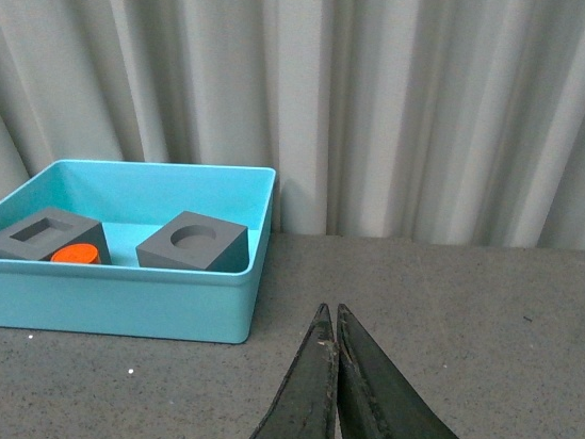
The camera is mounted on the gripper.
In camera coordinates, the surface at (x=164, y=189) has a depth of 61cm.
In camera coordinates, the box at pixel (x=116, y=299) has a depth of 42cm.
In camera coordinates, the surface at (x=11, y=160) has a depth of 60cm.
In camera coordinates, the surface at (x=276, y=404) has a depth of 7cm.
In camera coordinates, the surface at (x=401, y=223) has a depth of 65cm.
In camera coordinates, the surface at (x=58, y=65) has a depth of 52cm.
